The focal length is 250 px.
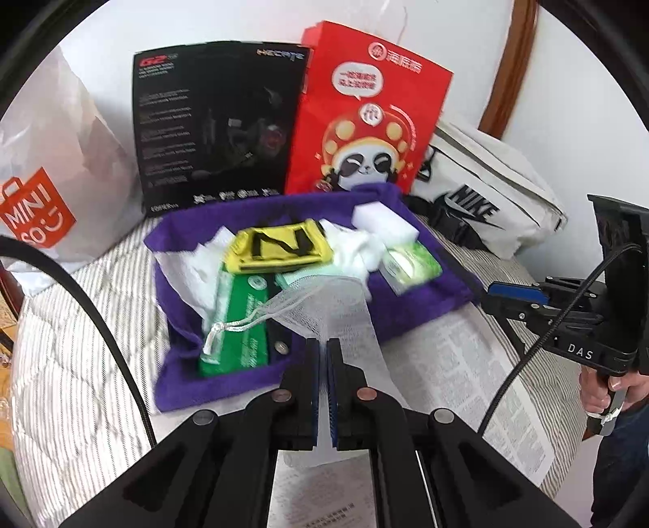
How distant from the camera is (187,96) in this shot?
0.190m

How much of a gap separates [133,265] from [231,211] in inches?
5.42

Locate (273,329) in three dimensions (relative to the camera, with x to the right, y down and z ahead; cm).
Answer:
(-4.1, 4.1, 20.9)

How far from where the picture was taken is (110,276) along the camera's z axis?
21.5 cm

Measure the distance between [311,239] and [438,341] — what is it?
0.564 feet

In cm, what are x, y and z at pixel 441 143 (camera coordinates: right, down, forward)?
(21.1, -24.2, 34.8)

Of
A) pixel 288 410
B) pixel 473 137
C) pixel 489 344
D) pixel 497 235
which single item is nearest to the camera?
pixel 288 410

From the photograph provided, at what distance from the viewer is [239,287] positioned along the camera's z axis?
0.746ft

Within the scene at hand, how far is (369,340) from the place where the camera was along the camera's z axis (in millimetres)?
136

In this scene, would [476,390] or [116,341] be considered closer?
[116,341]

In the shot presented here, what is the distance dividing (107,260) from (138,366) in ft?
0.527

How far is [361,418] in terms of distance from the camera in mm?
70

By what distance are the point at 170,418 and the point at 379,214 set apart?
1.079ft

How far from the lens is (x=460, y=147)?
0.333 metres

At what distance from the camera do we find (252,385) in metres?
0.157

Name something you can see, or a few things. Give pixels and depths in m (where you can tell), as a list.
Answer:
- green packet [237, 349]: 0.189 m
- white mesh drawstring pouch [324, 305]
- white Miniso bag [44, 182]
- black box [215, 129]: 0.238 m
- yellow pouch [280, 245]: 0.250 m
- purple towel [409, 317]: 0.215 m

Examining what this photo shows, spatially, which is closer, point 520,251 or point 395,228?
point 395,228

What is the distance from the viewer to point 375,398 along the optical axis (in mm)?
75
